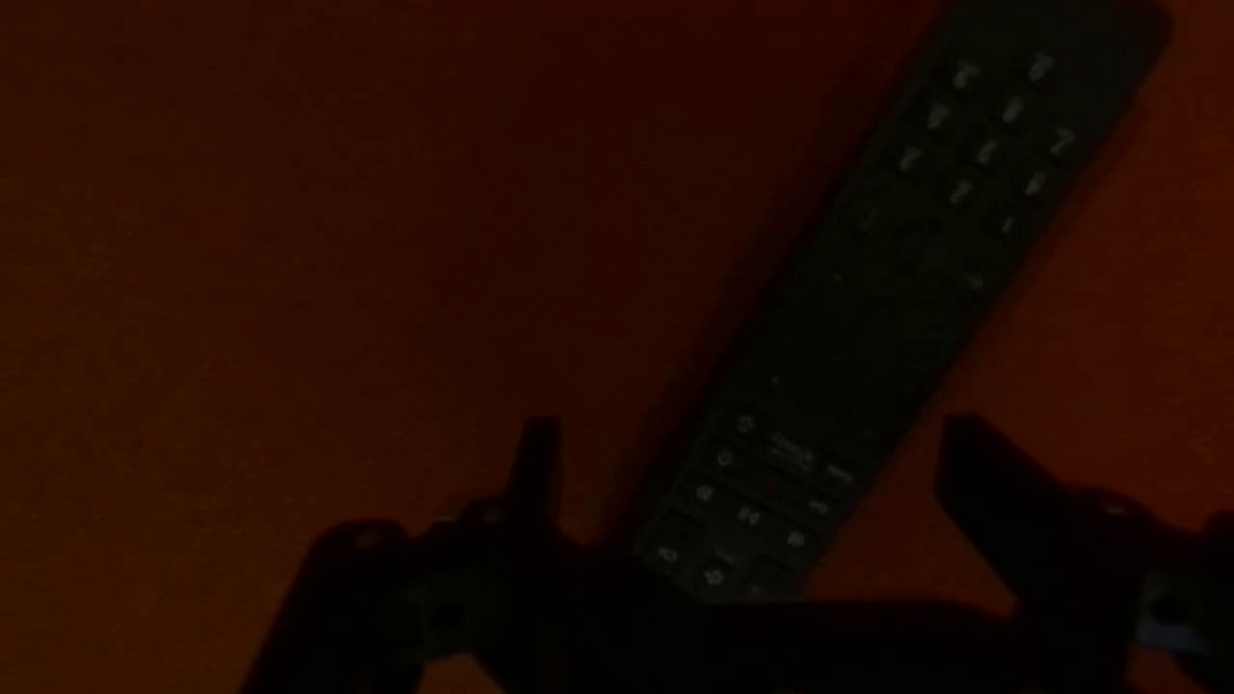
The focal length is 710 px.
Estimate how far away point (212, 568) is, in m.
0.190
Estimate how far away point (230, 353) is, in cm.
17.9
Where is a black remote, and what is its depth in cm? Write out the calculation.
Location: (1030, 66)
Edge pixels: (811, 225), (972, 332)
Size in the image = sqrt((972 - 811)**2 + (332 - 225)**2) = 193 px
Physical size ~ 4.6 cm
Depth = focal length * physical size / size in the image = 710 * 4.6 / 193 = 16.9 cm
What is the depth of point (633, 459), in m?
0.186
